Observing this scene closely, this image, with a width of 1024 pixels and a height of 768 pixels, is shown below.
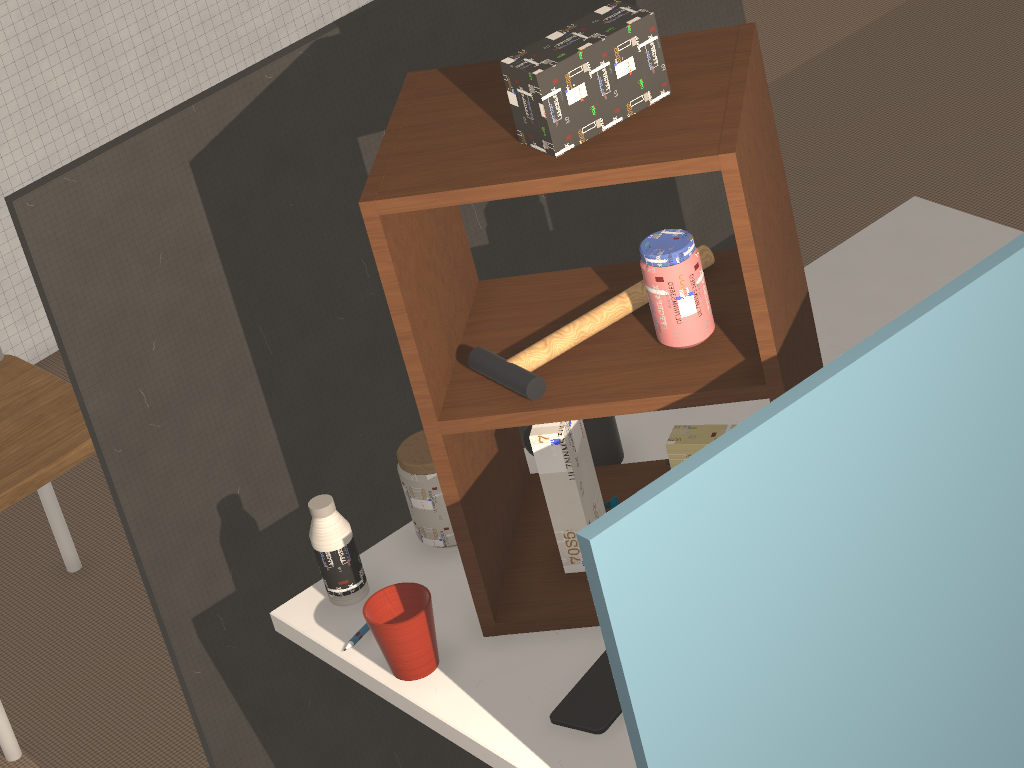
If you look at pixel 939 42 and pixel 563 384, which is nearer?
pixel 563 384

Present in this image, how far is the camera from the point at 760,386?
296.8 centimetres

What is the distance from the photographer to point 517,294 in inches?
127.87

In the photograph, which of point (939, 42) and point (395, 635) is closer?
point (395, 635)

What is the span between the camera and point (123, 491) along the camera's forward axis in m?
3.530

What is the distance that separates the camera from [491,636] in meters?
3.202

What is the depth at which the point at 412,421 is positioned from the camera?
379.4cm

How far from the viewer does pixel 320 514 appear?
3261 millimetres

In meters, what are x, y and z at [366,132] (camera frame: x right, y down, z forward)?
(-0.186, -0.322, 3.605)

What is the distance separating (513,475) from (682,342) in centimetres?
38.4

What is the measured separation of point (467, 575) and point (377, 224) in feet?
1.495

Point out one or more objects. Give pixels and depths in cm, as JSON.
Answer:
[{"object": "box", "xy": [586, 77], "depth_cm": 288.9}, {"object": "hammer", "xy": [561, 340], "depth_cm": 309.7}]

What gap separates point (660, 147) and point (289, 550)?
107.1 cm

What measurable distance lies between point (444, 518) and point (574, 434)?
0.242 m

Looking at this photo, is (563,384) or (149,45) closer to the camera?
(563,384)

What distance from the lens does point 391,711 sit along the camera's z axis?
392.3 cm

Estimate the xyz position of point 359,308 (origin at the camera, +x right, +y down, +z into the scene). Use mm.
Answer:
(-199, -99, 3681)

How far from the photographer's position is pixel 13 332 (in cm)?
583.9
